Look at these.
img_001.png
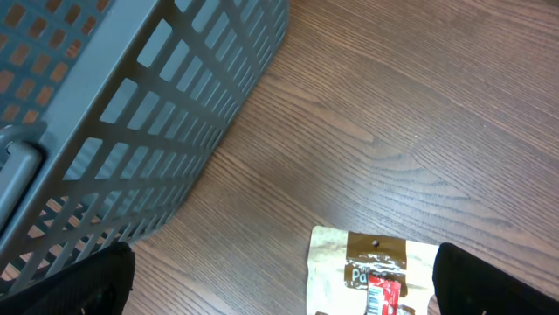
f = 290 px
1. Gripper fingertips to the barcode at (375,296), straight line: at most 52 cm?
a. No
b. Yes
b. Yes
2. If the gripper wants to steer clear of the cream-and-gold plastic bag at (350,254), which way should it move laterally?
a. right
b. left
b. left
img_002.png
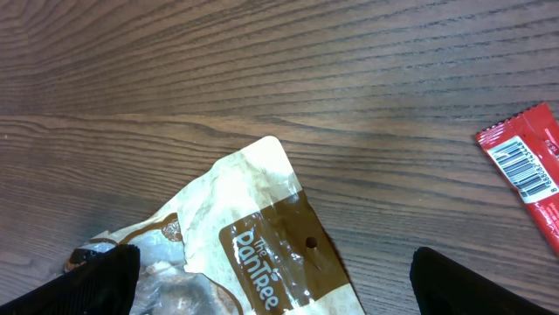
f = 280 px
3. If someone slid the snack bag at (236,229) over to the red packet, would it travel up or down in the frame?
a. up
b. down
a. up
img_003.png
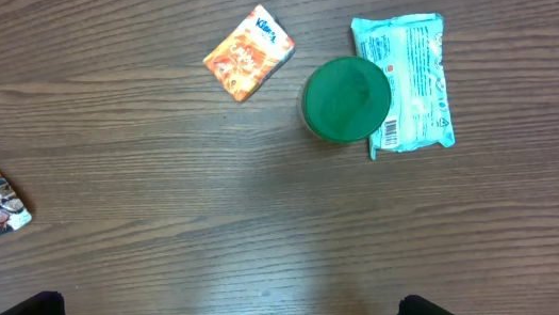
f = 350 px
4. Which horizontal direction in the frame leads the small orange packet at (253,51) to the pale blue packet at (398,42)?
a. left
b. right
b. right
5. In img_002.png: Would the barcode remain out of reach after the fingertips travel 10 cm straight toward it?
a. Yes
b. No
a. Yes
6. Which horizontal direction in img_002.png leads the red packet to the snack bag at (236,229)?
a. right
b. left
b. left
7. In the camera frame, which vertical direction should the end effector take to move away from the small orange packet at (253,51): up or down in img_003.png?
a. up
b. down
b. down
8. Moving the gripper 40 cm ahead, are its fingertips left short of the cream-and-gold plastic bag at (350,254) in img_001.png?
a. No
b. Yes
a. No
